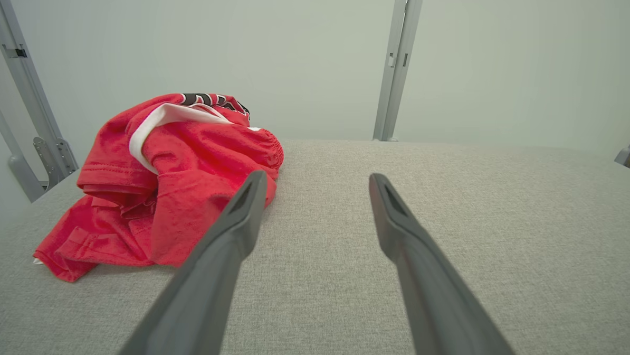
Q: Which is closer to where the photo was taken from, point (510, 214) or point (144, 5)?
A: point (510, 214)
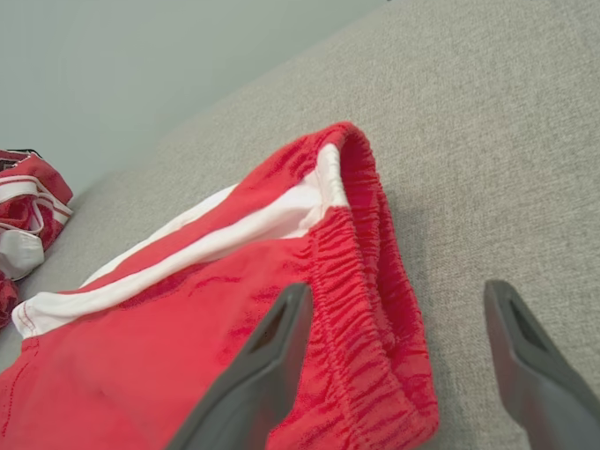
Q: Which is closer to where the photo was taken from, point (385, 26) or point (334, 117)?
A: point (334, 117)
